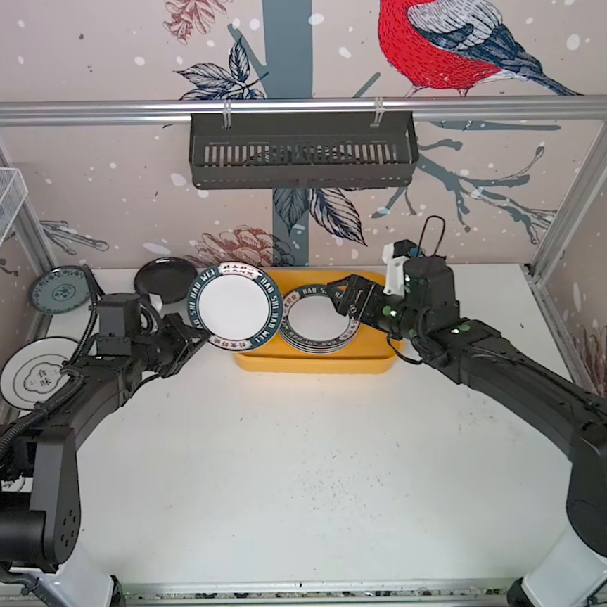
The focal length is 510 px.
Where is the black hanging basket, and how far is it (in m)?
(258, 155), 1.067 m
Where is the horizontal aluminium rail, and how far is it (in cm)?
(405, 111), 91.8 cm
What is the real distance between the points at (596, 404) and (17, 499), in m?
0.571
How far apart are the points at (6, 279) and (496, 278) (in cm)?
111.6
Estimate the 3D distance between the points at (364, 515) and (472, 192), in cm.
71.6
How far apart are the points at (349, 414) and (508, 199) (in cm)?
59.7
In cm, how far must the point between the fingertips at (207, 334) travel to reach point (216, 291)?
9.0
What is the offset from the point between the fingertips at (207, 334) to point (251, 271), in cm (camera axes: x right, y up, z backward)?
7.6, 11.9, -5.8
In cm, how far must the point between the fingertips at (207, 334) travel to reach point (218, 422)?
18.0
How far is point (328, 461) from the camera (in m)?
0.922
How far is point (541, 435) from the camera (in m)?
0.553
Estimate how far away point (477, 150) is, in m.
1.034
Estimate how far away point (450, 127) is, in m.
1.007
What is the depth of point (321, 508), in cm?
87.0
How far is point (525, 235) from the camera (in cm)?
119.9
